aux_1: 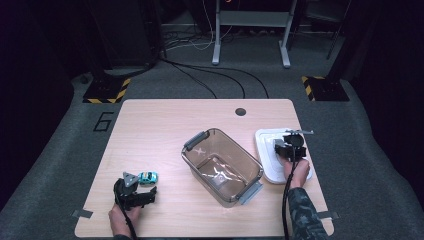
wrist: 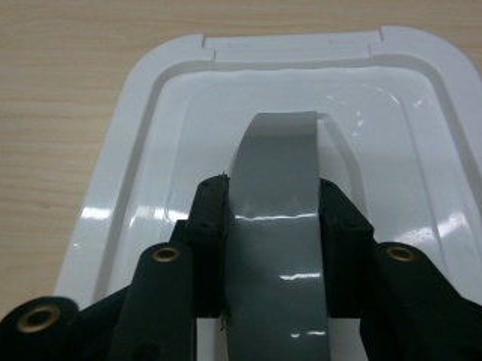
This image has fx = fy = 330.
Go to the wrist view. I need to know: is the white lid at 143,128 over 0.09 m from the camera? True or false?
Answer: true
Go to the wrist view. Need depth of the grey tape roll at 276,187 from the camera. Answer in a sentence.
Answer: From where the picture was taken, the grey tape roll at 276,187 is about 0.093 m away.
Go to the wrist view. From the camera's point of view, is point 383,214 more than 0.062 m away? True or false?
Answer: true
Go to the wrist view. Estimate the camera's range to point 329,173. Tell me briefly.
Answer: Point 329,173 appears at a camera distance of 0.165 m.
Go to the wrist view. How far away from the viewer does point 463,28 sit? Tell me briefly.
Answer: Point 463,28 has a depth from the camera of 0.198 m.
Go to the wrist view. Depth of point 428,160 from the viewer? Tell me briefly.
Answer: The camera is separated from point 428,160 by 0.160 m.
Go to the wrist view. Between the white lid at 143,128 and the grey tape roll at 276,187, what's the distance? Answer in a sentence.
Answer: Going straight from the white lid at 143,128 to the grey tape roll at 276,187 covers 0.114 m.
